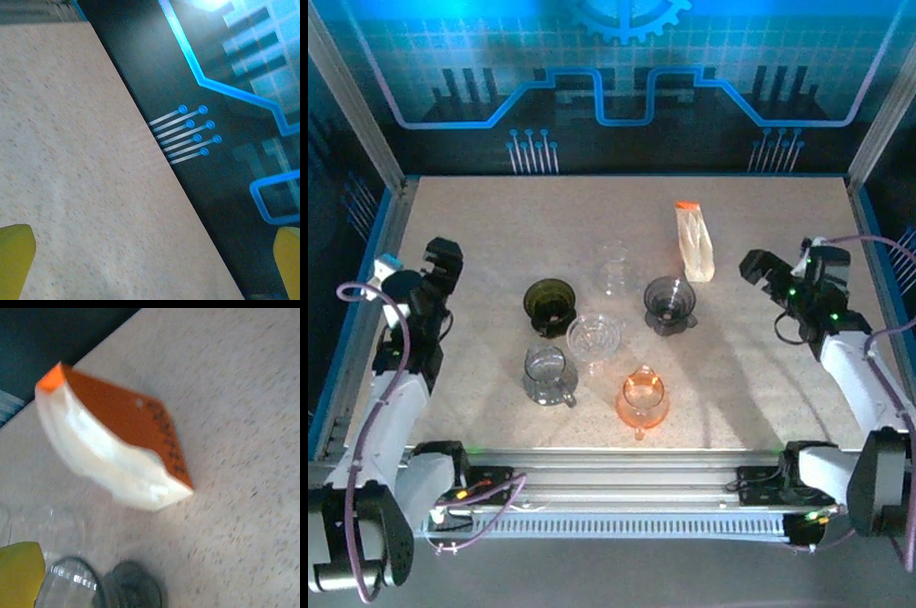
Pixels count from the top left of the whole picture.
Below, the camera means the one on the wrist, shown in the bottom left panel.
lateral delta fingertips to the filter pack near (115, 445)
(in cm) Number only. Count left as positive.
5.4

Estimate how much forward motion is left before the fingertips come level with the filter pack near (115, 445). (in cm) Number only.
14.6

